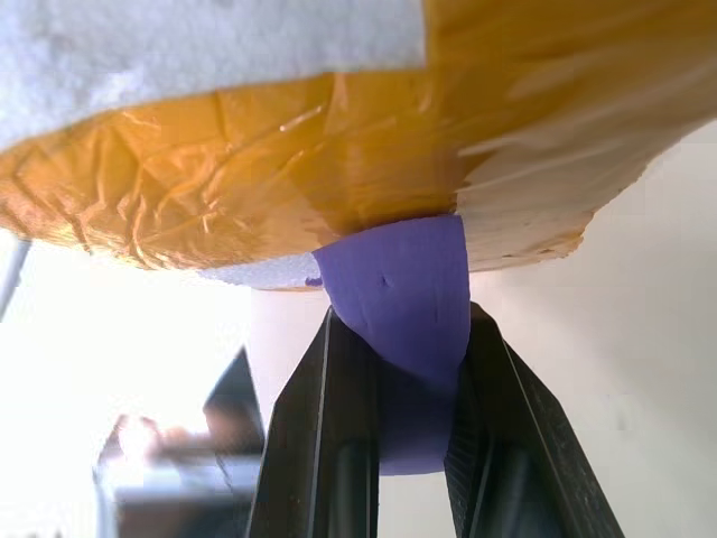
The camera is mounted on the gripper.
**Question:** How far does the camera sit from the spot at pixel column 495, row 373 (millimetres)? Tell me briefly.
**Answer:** Somewhere near 65 millimeters.

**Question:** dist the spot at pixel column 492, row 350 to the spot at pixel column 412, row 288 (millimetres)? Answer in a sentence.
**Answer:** The distance is about 19 millimeters.

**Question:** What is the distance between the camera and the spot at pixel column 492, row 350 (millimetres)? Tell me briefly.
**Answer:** About 69 millimeters from the camera.

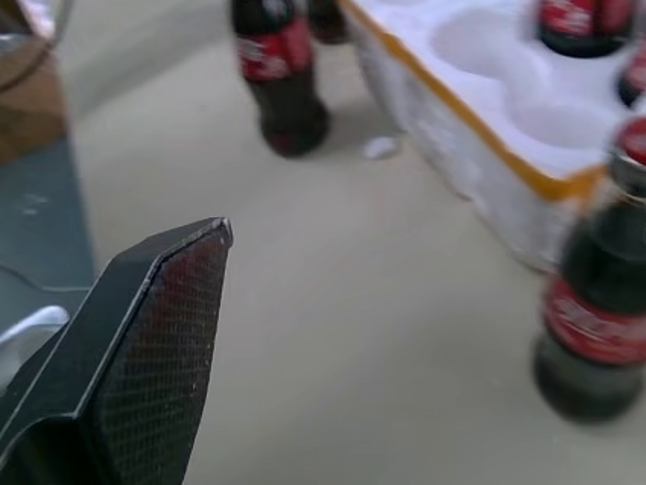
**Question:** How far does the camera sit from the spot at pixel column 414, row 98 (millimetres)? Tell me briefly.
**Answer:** Somewhere near 379 millimeters.

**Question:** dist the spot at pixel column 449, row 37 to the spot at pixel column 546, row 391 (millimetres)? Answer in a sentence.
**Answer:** The distance is about 217 millimeters.

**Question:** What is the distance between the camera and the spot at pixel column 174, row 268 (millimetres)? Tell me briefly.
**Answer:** About 79 millimeters from the camera.

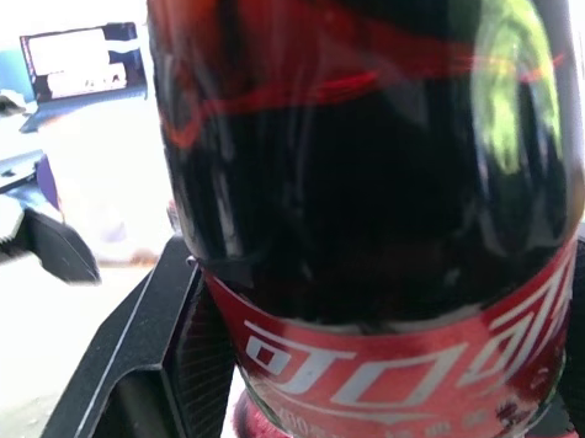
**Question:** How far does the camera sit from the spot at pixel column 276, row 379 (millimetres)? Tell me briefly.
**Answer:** Somewhere near 63 millimeters.

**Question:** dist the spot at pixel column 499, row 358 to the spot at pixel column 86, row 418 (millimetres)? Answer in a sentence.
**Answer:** The distance is about 48 millimeters.

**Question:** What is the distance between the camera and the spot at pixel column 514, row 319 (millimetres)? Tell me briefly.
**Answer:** About 56 millimeters from the camera.

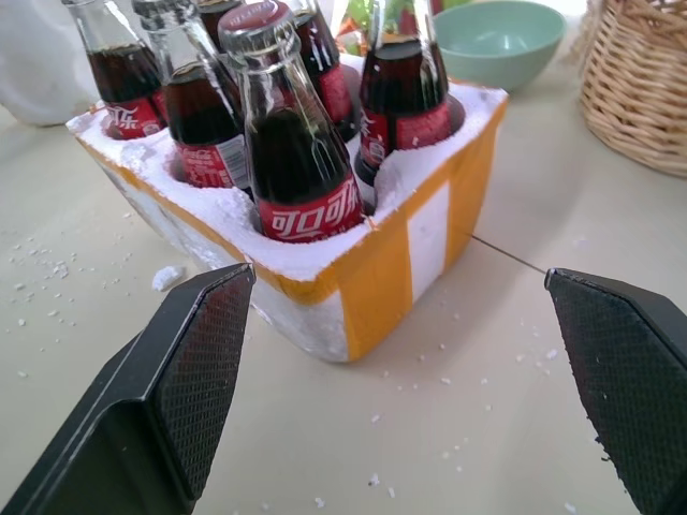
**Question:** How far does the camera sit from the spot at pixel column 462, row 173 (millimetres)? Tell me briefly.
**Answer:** Somewhere near 226 millimeters.

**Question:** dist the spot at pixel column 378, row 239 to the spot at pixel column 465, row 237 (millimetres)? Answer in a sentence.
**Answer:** The distance is about 115 millimeters.

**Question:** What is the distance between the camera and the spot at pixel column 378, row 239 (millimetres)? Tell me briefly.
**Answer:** About 190 millimeters from the camera.

